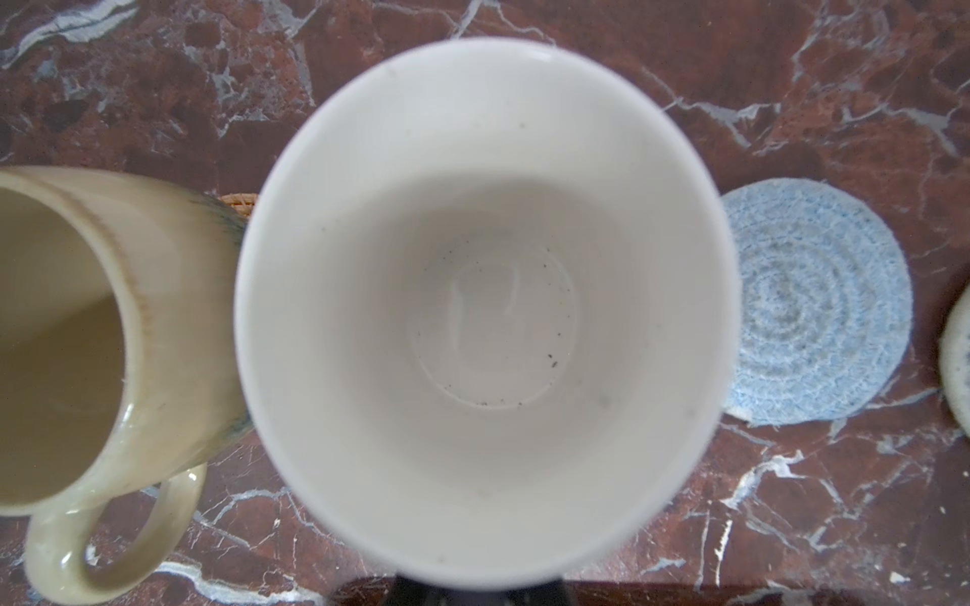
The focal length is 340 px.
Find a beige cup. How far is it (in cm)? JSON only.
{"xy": [123, 405], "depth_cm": 8.6}
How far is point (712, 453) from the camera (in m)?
0.17
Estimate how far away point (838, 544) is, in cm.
16.4
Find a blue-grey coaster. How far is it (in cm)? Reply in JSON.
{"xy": [826, 322], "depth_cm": 15.5}
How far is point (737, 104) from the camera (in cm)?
16.0
